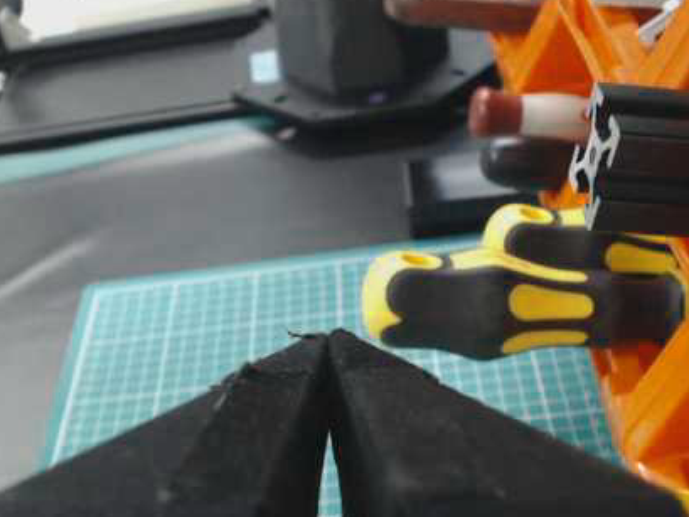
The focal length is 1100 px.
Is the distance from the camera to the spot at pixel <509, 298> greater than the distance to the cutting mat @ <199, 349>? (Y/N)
N.
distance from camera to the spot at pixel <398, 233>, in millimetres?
602
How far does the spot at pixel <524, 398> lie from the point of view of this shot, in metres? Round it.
0.49
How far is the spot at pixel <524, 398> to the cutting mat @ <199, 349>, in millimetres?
163
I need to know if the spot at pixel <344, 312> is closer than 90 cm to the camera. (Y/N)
Y.
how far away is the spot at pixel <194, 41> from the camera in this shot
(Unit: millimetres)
847
